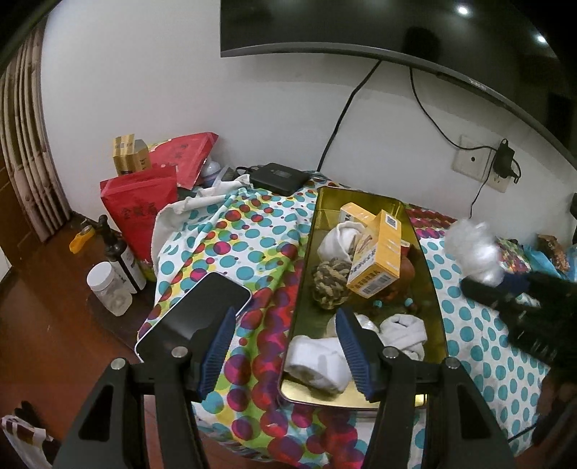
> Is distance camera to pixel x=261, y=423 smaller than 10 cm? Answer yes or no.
No
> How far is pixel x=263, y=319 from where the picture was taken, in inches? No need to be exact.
9
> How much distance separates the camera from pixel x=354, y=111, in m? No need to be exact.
0.38
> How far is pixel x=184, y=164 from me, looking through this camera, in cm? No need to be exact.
46
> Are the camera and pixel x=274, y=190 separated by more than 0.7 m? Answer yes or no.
No
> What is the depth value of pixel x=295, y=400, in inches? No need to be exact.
5
